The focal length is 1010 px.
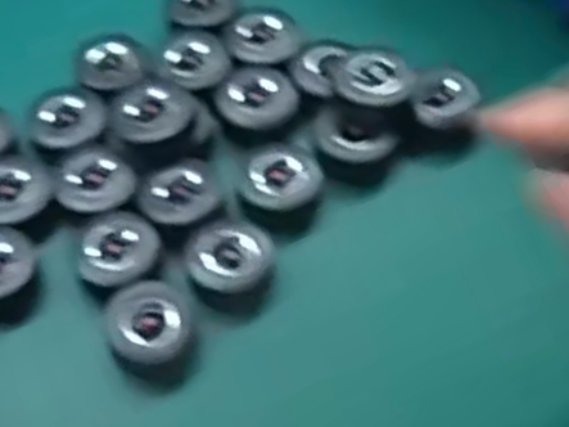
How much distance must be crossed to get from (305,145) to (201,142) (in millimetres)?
48

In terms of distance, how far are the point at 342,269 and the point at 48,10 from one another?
40.1cm

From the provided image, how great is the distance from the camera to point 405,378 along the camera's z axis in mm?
454

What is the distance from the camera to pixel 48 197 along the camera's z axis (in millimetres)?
439

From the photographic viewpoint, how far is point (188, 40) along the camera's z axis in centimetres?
48.5

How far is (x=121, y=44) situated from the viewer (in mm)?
483

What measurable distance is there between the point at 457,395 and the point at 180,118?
0.568ft

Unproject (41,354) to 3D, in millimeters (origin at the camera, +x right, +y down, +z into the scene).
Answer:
(-105, 61, 428)

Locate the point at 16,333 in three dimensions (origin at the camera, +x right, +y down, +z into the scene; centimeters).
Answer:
(-11.6, 5.2, 42.6)

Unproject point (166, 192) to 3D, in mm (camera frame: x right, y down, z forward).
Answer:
(-52, -9, 440)

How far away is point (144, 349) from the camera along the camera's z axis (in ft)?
1.309

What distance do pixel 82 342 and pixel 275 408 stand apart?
0.294 ft

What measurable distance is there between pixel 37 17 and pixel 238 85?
13.22 inches

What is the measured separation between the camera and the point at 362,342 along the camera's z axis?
1.492 feet

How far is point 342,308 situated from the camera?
0.456 meters

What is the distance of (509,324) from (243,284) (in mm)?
123

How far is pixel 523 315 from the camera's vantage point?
17.86 inches

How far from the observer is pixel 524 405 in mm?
449
